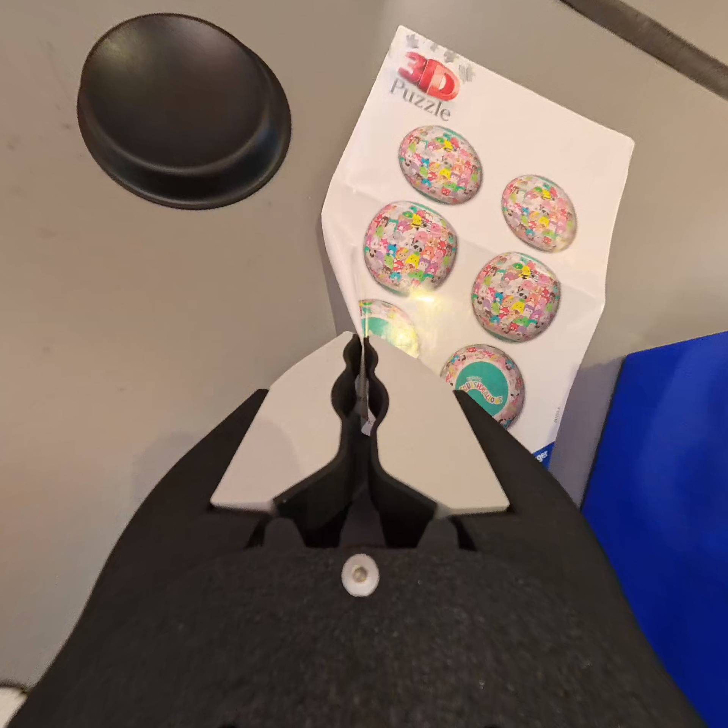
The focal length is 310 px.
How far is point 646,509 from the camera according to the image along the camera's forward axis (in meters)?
0.12

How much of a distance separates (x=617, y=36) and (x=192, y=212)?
0.879 feet

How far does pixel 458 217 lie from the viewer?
0.520ft

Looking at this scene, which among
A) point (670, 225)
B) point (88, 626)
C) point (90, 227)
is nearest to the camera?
point (88, 626)

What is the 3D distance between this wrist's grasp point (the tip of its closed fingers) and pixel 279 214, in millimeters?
73

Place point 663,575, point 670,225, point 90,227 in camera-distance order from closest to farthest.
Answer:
point 663,575 → point 90,227 → point 670,225

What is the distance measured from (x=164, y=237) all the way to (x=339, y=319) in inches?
3.37

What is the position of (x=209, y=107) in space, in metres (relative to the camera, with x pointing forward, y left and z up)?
(0.132, 0.067, 0.111)

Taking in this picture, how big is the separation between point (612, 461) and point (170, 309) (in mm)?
215

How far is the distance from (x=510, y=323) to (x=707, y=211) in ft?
0.49

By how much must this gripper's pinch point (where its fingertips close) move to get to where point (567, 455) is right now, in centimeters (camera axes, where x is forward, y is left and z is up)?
(1.2, -10.4, -5.7)

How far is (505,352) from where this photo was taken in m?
0.15

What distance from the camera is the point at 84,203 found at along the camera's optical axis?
13.3cm

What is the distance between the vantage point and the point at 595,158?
174mm

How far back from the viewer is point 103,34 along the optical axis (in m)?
0.14

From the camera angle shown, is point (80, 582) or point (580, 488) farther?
point (580, 488)

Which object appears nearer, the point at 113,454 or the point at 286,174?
the point at 113,454

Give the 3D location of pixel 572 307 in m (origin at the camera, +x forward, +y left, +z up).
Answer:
(0.163, -0.111, 0.030)

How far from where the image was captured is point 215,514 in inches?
2.42

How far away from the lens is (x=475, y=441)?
78mm

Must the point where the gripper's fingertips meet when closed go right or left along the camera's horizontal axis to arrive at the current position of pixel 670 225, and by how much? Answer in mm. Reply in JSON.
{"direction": "right", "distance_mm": 178}

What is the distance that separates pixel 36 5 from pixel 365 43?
5.91 inches

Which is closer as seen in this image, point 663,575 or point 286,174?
point 663,575

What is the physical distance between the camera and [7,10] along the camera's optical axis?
0.14 meters

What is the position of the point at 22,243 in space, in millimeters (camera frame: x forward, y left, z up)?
(128, 143, 50)

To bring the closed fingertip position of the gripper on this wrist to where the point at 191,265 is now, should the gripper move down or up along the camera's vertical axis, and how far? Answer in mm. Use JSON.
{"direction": "up", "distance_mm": 34}

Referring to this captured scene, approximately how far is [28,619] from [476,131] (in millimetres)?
296
